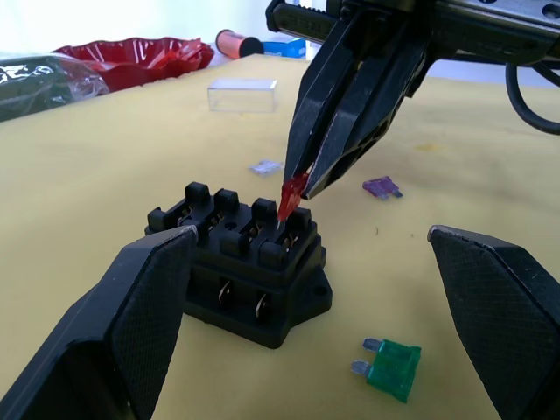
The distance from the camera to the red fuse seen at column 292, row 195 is 5 inches.
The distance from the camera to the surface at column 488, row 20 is 5 inches.
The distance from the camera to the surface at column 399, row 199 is 8 inches.
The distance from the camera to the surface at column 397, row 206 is 8 inches.
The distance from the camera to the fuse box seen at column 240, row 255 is 5 inches.
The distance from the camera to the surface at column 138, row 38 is 24 inches.
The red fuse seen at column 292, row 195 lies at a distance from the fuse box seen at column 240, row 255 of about 1 inch.
